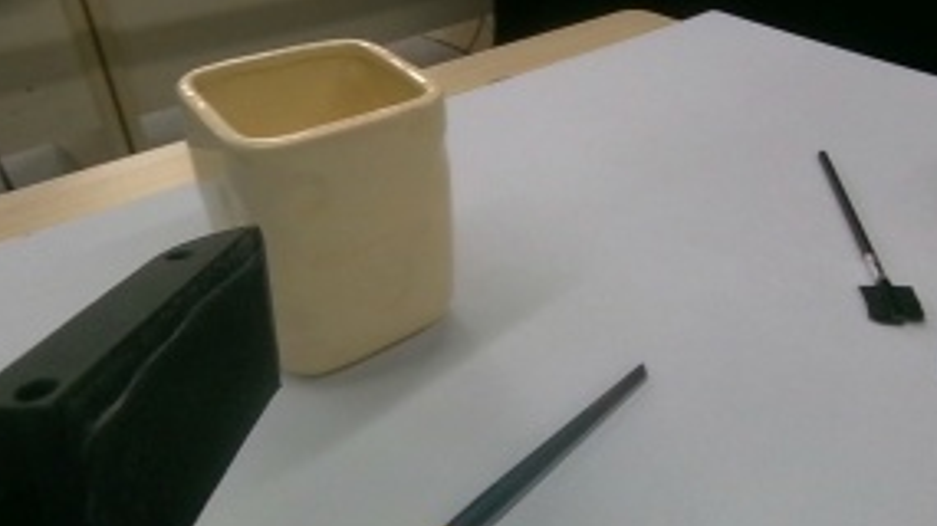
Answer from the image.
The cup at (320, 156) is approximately 82 millimetres in width.
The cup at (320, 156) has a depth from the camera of 236 millimetres.
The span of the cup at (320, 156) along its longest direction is 130 millimetres.
